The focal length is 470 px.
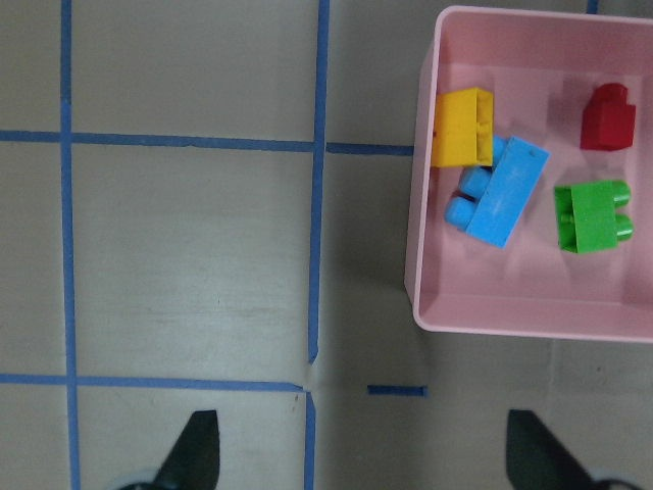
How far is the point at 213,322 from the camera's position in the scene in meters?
0.48

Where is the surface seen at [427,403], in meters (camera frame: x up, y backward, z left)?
(-0.161, -0.487, -0.101)

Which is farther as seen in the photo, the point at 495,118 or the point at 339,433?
the point at 339,433

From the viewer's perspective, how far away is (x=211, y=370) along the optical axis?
482 millimetres

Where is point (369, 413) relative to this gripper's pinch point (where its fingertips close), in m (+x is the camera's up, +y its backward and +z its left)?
(-0.114, -0.327, -0.029)

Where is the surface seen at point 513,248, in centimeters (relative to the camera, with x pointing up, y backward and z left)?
(-0.2, -46.7, -18.2)

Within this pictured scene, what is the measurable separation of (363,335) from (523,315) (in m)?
0.15

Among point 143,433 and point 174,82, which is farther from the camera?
point 143,433

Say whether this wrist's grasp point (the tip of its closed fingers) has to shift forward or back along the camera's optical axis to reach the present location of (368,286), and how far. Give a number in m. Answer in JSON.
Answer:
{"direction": "forward", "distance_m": 0.313}

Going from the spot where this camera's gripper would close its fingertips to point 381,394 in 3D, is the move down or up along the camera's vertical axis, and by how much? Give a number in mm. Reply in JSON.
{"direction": "down", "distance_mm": 94}

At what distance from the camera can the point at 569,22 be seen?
351 millimetres

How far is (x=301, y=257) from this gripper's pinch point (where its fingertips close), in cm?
31.5

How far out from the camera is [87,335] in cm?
47.7

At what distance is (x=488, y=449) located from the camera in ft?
1.62

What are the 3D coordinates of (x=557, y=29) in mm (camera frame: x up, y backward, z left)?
(168, -363, -176)

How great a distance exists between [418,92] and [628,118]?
0.18 m

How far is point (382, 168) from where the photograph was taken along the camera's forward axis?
46.0 centimetres

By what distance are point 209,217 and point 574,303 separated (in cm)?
36.8

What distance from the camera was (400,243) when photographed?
0.47 m

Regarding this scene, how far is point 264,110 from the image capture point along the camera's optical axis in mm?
453

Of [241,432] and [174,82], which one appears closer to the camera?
[174,82]

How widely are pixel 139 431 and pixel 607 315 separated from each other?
46.9 centimetres

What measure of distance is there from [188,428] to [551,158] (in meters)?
0.44

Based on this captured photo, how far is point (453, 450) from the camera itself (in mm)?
492

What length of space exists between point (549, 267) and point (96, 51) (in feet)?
1.59
